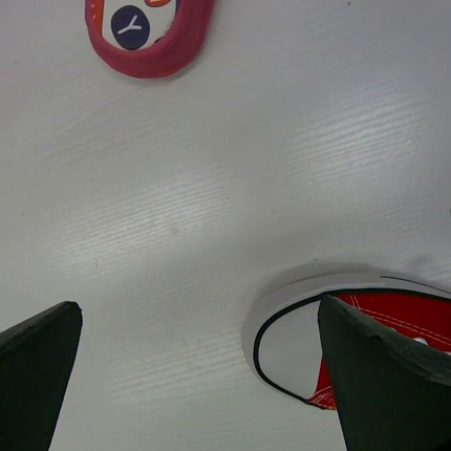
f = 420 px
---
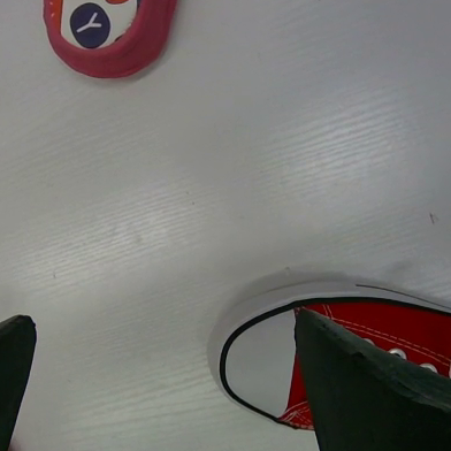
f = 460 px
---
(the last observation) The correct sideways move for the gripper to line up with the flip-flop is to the left.
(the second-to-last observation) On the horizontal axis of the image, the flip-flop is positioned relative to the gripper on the left.
